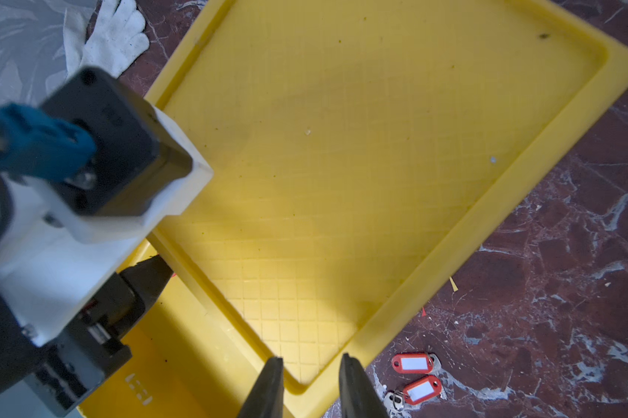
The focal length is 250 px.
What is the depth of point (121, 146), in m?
0.08
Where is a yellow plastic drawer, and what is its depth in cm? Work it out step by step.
Position in the image: (376, 121)
Endpoints: (190, 29), (452, 272)
Span in pixels = √((452 - 190)² + (272 - 29)²) = 357 px
Real span ≈ 18.1 cm
Distance from the camera = focal length × real span / span in pixels = 250 × 18.1 / 357 = 12.7 cm
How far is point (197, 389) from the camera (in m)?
0.22
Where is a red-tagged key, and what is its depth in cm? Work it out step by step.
Position in the image: (426, 388)
Endpoints: (404, 397), (440, 382)
Span in pixels = √((440 - 404)² + (397 - 382)²) = 39 px
Real span ≈ 4.8 cm
Distance from the camera = focal length × real span / span in pixels = 250 × 4.8 / 39 = 30.8 cm
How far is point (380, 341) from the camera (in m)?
0.12
